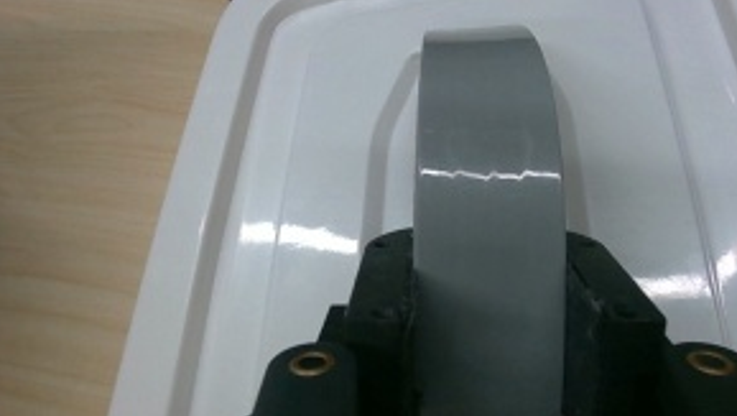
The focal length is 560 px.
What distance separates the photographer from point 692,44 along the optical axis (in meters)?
0.147

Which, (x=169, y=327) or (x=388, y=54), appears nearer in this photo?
(x=169, y=327)

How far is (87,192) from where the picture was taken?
0.217m

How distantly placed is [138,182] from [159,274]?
0.067 m

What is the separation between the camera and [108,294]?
192 mm

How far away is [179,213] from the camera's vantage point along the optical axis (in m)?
0.170

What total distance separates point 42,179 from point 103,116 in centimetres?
3.3

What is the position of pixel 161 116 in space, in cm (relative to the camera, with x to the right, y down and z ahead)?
(-7.9, -3.5, 22.6)

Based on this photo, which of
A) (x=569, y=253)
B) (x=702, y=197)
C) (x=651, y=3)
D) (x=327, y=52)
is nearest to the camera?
(x=569, y=253)

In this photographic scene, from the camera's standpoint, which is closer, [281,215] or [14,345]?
[281,215]

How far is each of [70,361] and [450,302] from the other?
0.153 m

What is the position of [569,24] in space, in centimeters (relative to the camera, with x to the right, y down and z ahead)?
(6.2, -5.6, 16.7)

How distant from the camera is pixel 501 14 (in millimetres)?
177

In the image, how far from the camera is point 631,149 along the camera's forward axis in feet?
0.441

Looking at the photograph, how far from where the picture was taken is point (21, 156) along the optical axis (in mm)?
238

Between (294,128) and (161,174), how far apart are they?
6.2 cm

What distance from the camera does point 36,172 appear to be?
0.231 metres

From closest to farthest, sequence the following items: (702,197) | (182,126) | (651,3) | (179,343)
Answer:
(702,197), (179,343), (651,3), (182,126)

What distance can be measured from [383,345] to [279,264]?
3.43 inches

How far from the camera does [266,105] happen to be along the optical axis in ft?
0.614

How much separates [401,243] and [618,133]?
79mm

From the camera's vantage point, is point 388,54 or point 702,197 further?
point 388,54

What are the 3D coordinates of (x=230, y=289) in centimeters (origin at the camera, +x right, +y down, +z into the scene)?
(-3.6, 2.2, 15.3)
